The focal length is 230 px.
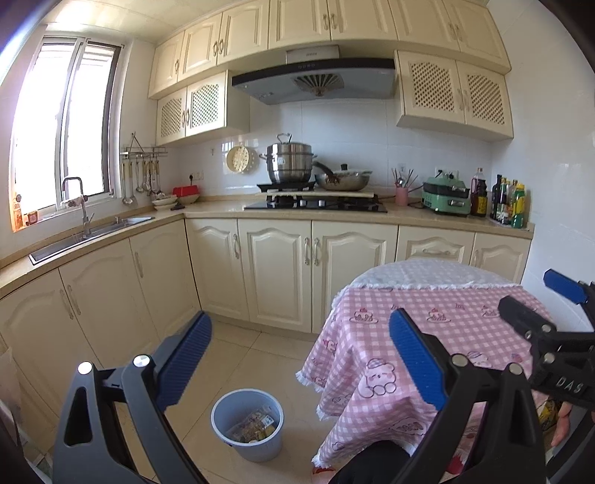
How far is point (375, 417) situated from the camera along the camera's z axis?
0.272 metres

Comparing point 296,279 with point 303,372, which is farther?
point 296,279

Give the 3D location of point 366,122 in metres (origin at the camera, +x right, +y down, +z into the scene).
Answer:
(0.454, -0.857, 1.338)

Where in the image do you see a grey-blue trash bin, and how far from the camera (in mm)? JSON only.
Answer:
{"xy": [247, 423], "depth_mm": 652}

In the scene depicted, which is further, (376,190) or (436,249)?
(376,190)

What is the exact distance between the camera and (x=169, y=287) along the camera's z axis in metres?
1.202

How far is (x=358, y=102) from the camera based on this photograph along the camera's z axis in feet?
4.288

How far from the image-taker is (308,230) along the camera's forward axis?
1.096 meters

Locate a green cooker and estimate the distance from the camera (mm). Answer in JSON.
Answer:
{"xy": [446, 196], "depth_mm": 956}

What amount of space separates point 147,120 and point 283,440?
2.295 meters

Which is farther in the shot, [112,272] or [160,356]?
[112,272]

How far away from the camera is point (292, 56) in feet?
3.228

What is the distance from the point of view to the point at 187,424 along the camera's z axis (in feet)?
2.325

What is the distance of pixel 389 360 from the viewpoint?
299 mm

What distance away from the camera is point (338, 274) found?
112.5 cm

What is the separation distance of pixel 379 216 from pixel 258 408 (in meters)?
0.944

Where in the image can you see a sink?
[89, 235]

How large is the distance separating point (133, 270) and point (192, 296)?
53.9cm

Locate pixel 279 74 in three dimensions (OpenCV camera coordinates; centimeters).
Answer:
(-10.8, -91.9, 95.1)

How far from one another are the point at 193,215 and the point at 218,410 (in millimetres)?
1072
